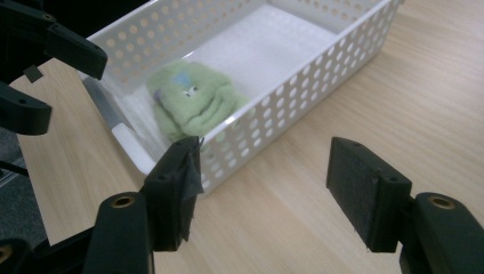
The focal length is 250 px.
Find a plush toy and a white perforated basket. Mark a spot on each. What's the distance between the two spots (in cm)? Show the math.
Plush toy: pixel (195, 96), depth ≈ 23.9 cm
White perforated basket: pixel (289, 46), depth ≈ 31.9 cm
Offset across the image ≈ 13.1 cm
Depth offset = 31.9 - 23.9 = 8.0 cm
Straight-line distance = √(offset across the image² + depth offset²) = √(13.1² + 8.0²) = 15.3 cm
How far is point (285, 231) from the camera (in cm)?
20.5
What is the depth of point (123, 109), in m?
0.264
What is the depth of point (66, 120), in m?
0.325
